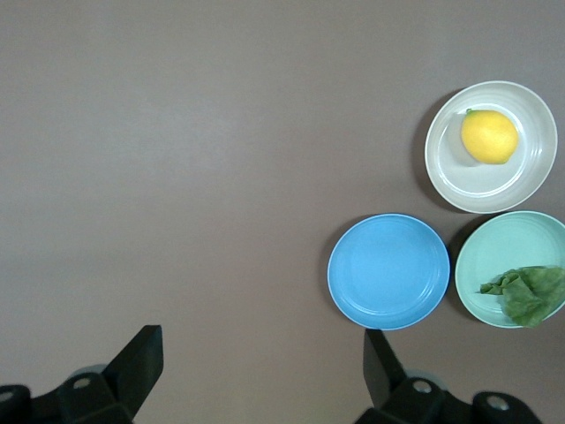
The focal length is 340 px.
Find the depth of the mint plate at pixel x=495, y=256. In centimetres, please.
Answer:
56.8 centimetres
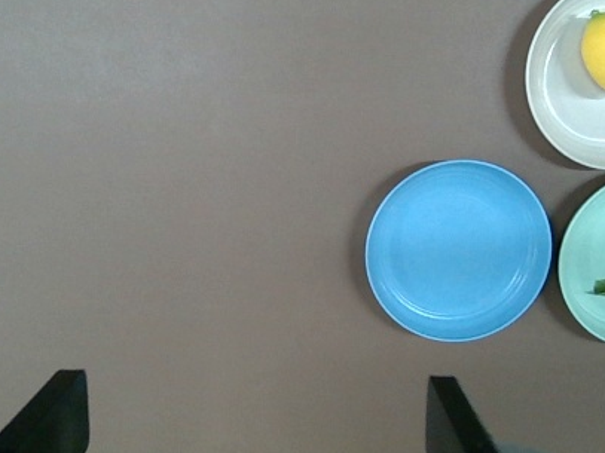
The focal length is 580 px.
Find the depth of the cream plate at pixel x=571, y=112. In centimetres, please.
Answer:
59.9 centimetres
